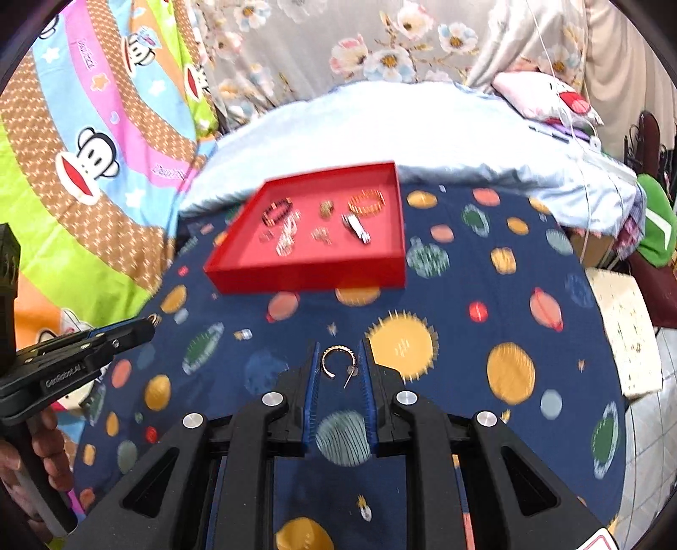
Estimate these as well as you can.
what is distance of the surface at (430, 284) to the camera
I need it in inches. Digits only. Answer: 10.8
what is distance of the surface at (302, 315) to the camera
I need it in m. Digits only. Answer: 0.282
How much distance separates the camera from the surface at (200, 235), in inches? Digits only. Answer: 19.0
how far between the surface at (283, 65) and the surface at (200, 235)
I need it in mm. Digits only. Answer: 936
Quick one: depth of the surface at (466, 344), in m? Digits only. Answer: 0.219
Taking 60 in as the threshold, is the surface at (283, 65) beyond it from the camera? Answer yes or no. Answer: No
